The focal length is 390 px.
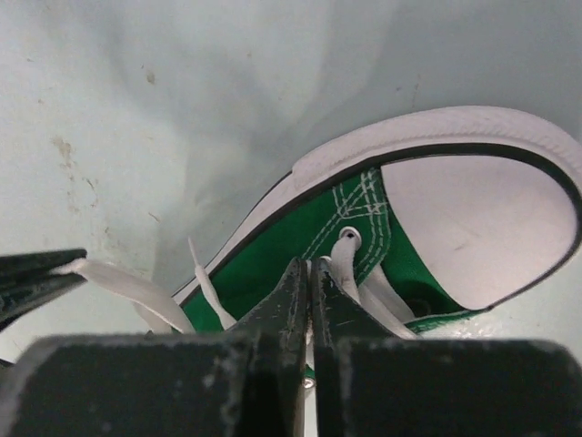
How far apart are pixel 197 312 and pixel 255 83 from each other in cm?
11.5

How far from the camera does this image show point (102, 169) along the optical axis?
0.681 ft

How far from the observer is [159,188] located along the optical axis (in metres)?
0.205

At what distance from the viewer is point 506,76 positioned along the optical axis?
0.133 meters

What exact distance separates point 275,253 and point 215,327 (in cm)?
5.9

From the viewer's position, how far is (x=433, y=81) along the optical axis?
0.141 m

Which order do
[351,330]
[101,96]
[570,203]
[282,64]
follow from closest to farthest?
1. [351,330]
2. [570,203]
3. [282,64]
4. [101,96]

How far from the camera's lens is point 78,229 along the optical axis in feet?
0.788

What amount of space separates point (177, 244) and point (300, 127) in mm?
106

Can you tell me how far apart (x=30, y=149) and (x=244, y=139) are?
0.403ft

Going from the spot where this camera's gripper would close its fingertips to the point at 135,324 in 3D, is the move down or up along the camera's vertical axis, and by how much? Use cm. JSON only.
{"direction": "down", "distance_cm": 5.8}

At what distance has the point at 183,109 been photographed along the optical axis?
0.574ft

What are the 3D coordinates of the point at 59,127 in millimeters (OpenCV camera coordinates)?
(-114, -45, 198)

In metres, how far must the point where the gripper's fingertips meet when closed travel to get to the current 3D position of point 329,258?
0.010

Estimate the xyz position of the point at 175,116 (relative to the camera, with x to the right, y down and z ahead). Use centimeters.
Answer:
(-5.2, -4.6, 17.8)

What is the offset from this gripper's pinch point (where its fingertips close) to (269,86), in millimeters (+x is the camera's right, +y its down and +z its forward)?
(-15, -72, 9)

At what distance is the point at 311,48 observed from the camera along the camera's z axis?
0.146 m

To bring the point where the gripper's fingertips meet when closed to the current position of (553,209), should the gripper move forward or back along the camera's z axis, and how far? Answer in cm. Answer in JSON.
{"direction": "back", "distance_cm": 2.1}

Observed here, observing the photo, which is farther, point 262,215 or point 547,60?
point 262,215

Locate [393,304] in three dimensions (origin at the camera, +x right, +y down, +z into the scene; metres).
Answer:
(0.041, 0.034, 0.154)

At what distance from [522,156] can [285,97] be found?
0.091 meters

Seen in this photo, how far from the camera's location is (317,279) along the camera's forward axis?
117 millimetres

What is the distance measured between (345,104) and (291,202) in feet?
0.146

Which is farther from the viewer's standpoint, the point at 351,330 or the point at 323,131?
the point at 323,131

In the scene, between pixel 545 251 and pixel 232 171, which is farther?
pixel 232 171

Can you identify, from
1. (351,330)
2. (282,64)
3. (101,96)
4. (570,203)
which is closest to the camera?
(351,330)

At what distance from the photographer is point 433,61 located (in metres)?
0.137
